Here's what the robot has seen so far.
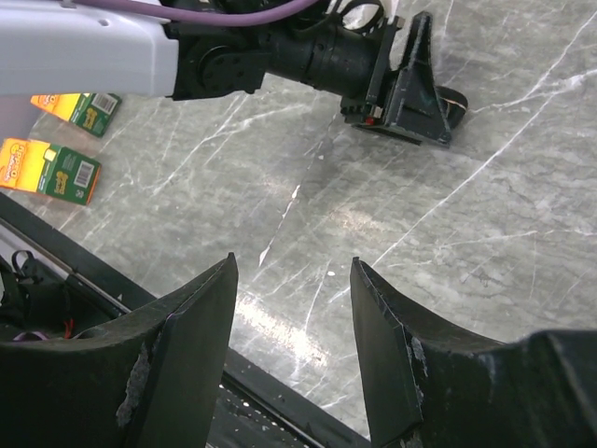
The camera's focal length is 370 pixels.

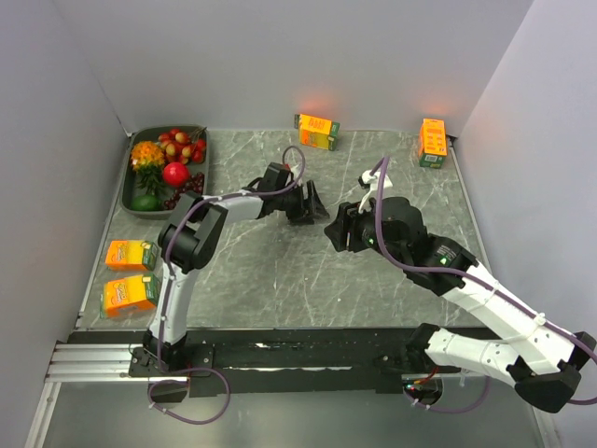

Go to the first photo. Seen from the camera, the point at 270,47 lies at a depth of 0.296 metres.
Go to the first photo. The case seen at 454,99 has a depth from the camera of 0.396 metres.
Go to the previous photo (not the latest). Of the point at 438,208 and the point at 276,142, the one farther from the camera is the point at 276,142.
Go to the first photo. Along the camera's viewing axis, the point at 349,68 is 0.328 metres out.
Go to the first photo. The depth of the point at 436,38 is 0.442 metres.
